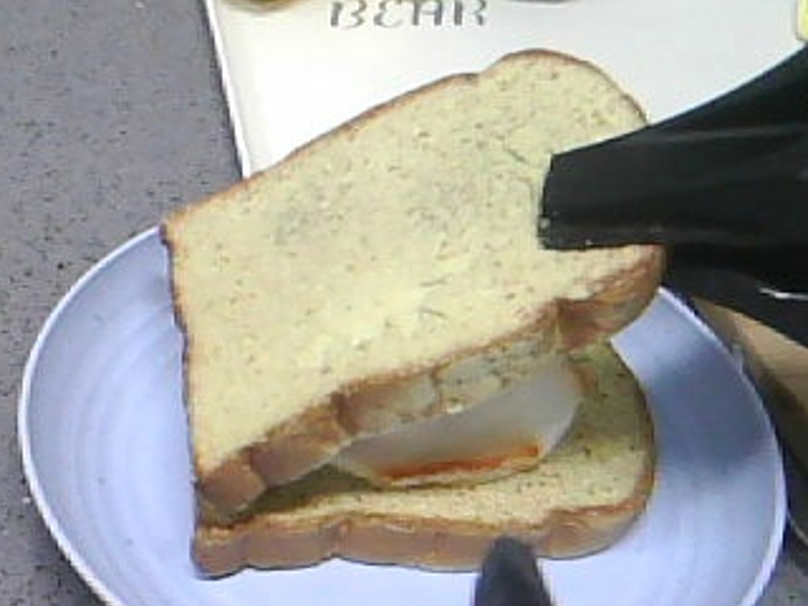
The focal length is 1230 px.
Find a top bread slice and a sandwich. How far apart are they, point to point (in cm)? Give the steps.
Top bread slice: at (367, 286), depth ≈ 33.8 cm
Sandwich: at (412, 392), depth ≈ 32.2 cm
Difference in the image plane ≈ 3.1 cm
Depth difference = 33.8 - 32.2 = 1.6 cm
Total distance = √(difference in the image plane² + depth difference²) = √(3.1² + 1.6²) = 3.5 cm
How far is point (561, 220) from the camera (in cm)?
31.2
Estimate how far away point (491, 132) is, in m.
0.349
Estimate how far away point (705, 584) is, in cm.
34.8
